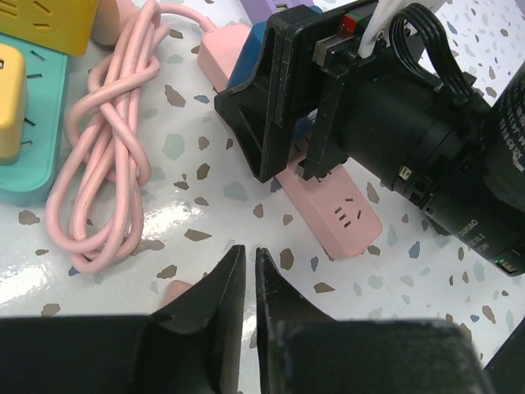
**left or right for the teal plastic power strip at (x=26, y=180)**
left

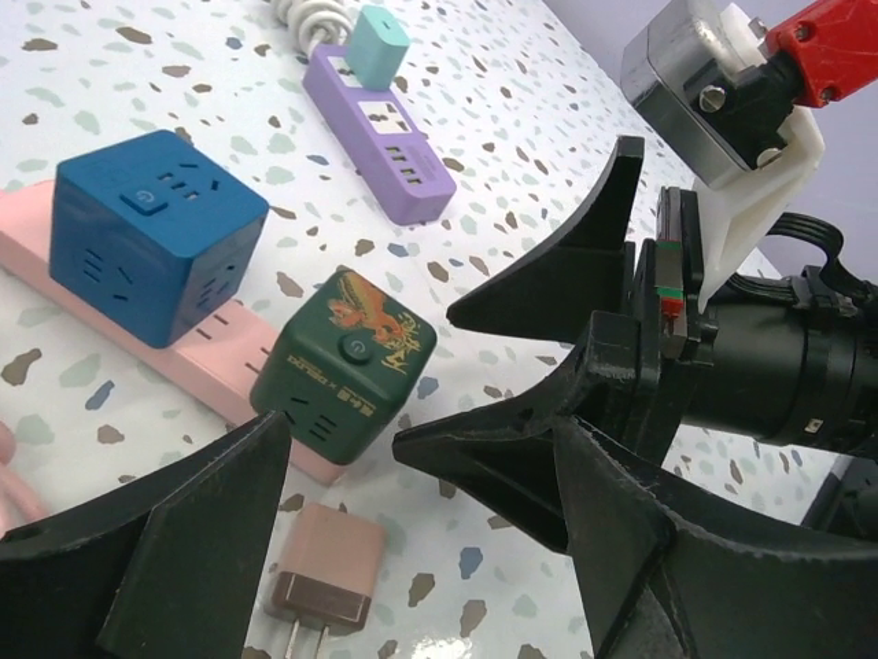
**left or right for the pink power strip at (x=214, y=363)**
left

